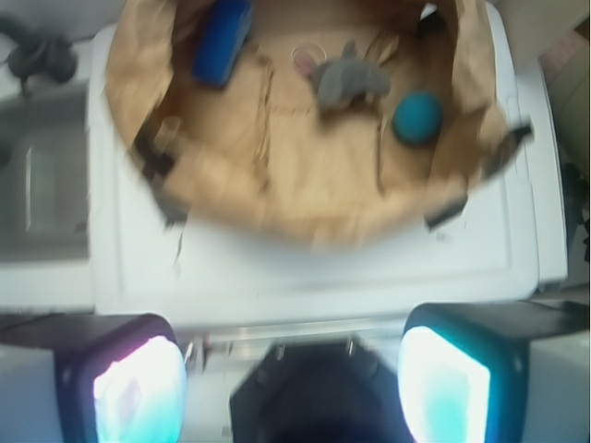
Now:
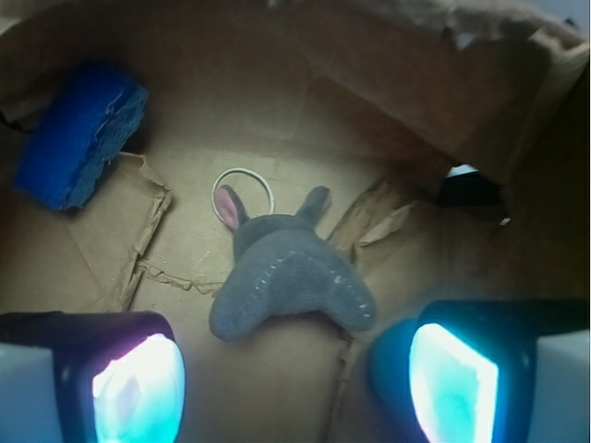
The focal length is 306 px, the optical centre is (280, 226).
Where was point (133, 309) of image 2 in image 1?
[269, 126]
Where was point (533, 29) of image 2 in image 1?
out of view
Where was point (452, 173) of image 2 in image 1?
[422, 16]
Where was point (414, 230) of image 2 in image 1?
[406, 53]
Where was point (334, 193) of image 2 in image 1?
[358, 43]
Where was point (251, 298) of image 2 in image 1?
[334, 85]
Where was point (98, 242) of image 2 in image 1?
[241, 98]
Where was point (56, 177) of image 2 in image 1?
[220, 63]
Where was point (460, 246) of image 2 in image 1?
[433, 56]
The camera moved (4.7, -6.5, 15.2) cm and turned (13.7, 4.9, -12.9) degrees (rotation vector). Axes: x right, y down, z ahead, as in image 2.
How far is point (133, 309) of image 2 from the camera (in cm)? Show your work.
Same point in image 1: (269, 126)
Lens distortion: small
With the camera's turn undone = (269, 126) rotated by (-13.7, -4.9, 12.9) degrees = (258, 199)
Parallax in x = 258 - 133 = 125 px
Pixels from centre = 258 - 280 = -22 px
Depth = (focal length × move right - pixels from centre × move ahead) / parallax = (306 × 4.7 - (-22) × 15.2) / 125 = (1438.2 - (-334.4)) / 125 = 1772.6 / 125 = 14.2 cm
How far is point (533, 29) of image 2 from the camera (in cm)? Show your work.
Same point in image 1: out of view, so can't triangulate
Depth by eye ≈ 5.6 cm
